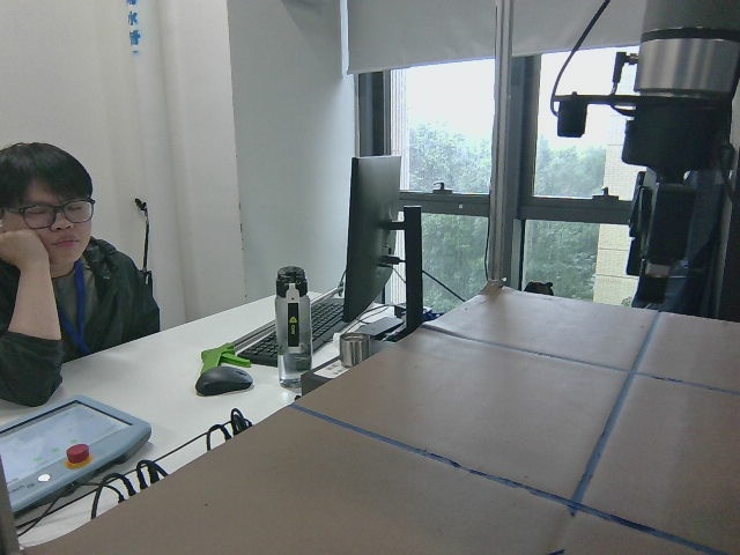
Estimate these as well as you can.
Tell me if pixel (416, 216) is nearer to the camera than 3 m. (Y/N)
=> Y
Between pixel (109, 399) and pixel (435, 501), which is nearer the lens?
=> pixel (435, 501)
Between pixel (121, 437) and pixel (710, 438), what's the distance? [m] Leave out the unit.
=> 0.827
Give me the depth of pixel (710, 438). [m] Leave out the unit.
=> 0.682
